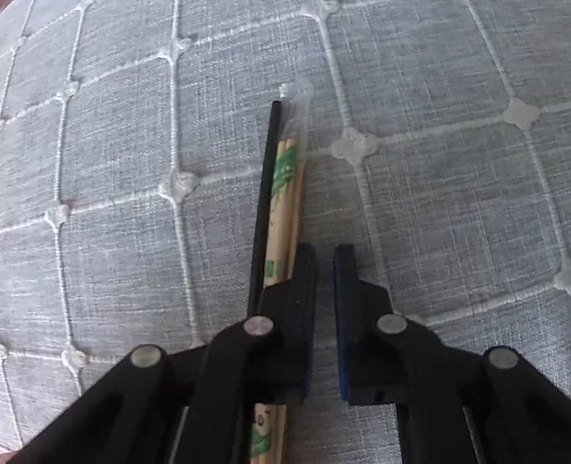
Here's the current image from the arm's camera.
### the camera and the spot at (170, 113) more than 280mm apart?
Nope

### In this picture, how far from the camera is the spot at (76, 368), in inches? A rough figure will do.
Estimated at 6in.

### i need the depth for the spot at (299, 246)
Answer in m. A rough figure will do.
That's 0.12m.

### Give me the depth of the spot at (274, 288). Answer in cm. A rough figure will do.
Depth: 10cm.

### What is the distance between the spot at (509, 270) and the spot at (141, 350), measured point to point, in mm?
The distance is about 119mm.

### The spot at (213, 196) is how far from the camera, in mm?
138mm, roughly.

